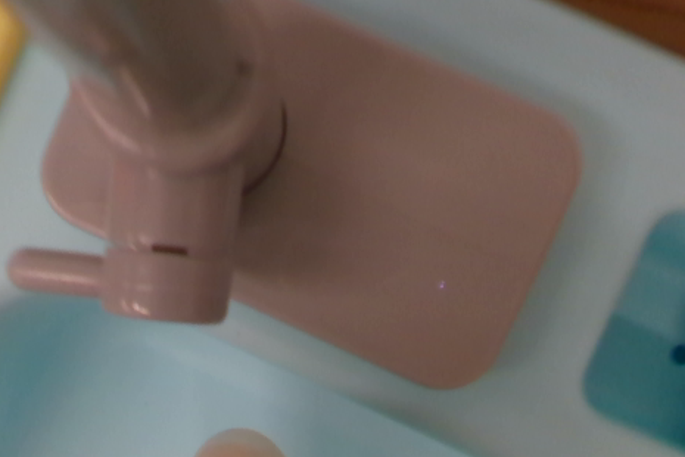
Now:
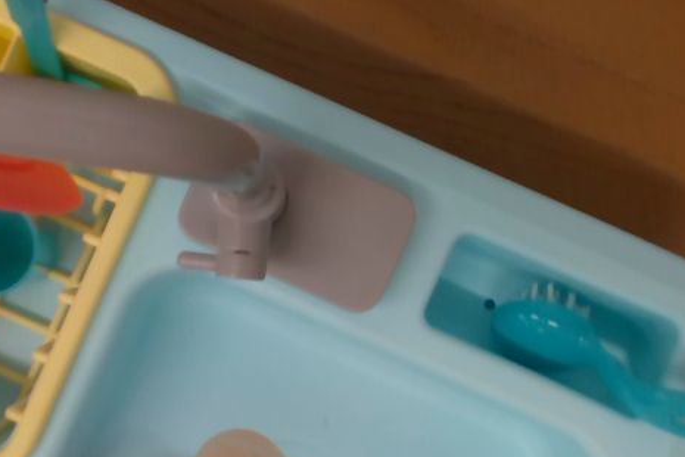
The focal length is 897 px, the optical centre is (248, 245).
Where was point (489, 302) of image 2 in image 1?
[681, 352]
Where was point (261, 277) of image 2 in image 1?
[216, 314]
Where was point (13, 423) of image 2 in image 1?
out of view
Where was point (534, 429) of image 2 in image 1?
out of view
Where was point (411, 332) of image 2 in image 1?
[562, 428]
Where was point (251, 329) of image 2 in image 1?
[221, 396]
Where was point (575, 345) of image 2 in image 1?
out of view
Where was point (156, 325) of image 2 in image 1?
[44, 390]
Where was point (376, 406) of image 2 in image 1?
out of view
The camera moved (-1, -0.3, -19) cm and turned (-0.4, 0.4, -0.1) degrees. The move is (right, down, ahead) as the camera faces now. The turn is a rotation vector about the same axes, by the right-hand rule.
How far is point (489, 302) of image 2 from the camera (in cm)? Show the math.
Same point in image 1: (681, 352)
Lens distortion: small
Without the rotation = (681, 352) rotated by (0.4, -0.4, 0.1) degrees = (673, 346)
Parallax in x = 673 − 489 = 184 px
Pixels from centre = 673 − 248 = 425 px
Depth = (focal length × move right − pixels from centre × move ahead) ÷ parallax = (897 × (-1) − 425 × (-19)) ÷ 184 = (-897 − (-8075)) ÷ 184 = 7178 ÷ 184 = 39.0 cm
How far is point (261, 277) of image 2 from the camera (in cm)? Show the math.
Same point in image 1: (216, 314)
Lens distortion: small
Without the rotation = (216, 314) rotated by (0.4, -0.4, 0.1) degrees = (210, 308)
Parallax in x = 210 − 261 = -51 px
Pixels from centre = 210 − 248 = -38 px
Depth = (focal length × move right − pixels from centre × move ahead) ÷ parallax = (897 × (-1) − (-38) × (-19)) ÷ (-51) = (-897 − 722) ÷ (-51) = -1619 ÷ (-51) = 31.7 cm
